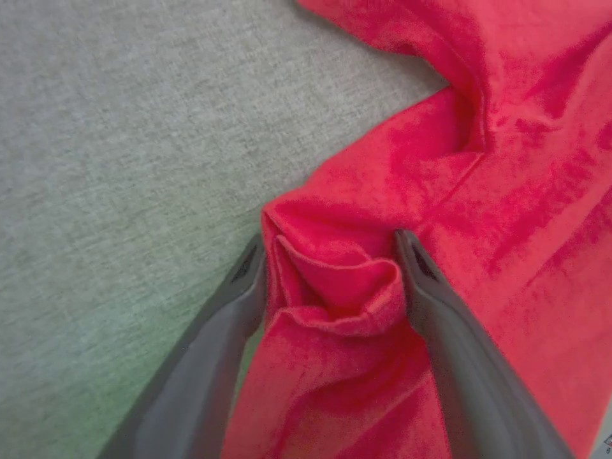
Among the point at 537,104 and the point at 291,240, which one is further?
the point at 537,104

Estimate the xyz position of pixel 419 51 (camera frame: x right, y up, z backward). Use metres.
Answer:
(0.040, 0.063, -0.105)

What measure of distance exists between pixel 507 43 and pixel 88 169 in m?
0.15

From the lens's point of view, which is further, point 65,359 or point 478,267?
point 478,267

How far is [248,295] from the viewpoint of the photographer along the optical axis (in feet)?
0.27

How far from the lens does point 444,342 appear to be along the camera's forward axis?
0.07m

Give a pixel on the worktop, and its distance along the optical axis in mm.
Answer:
[43,127], 83 mm

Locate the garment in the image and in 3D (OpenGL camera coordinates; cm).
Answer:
(553, 159), at (9.9, 2.8, -11.6)

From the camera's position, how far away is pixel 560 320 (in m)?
0.12

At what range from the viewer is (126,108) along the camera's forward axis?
87 mm

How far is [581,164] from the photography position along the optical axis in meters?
0.12

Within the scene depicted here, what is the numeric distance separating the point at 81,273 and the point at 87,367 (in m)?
0.03

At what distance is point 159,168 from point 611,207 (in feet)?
0.59

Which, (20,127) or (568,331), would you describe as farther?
(568,331)

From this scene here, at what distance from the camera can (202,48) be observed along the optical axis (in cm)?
9.1

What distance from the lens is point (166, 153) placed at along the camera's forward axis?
0.09m

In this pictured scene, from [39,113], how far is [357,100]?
0.09m

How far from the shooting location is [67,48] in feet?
0.28

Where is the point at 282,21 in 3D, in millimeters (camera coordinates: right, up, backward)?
(-8, 67, -97)
